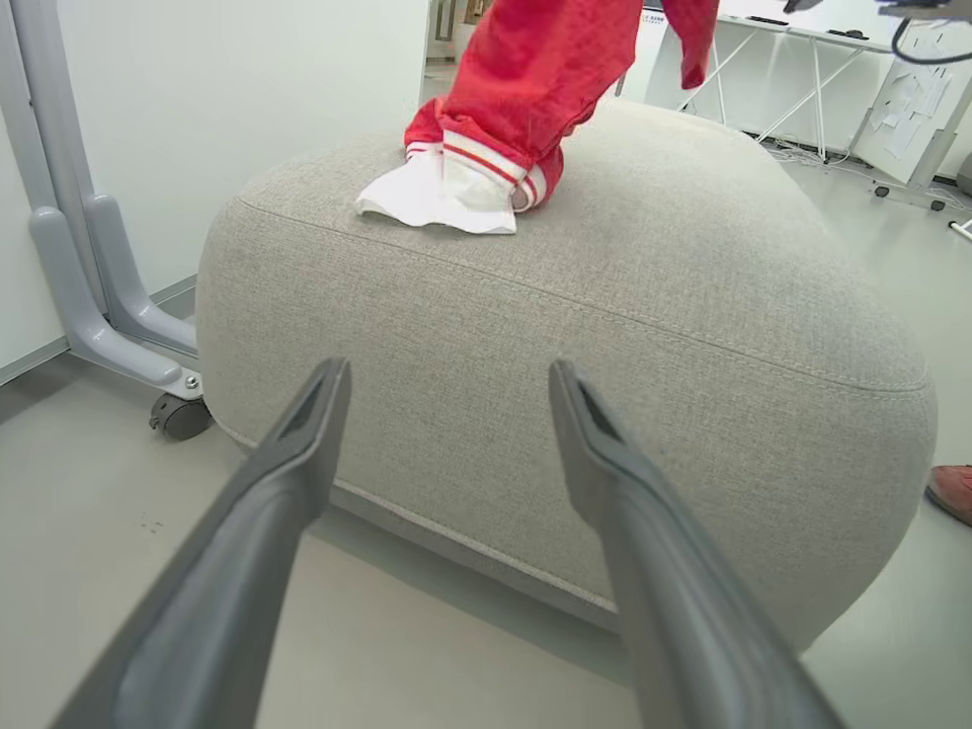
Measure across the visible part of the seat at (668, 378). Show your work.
Real size: about 49.5 cm
Edge pixels: (242, 191), (920, 489)
Apparent size = sqrt((920 - 242)^2 + (489 - 191)^2) = 741 px
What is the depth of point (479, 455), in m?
0.340
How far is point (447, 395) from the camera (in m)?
0.332
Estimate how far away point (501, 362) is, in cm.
31.2
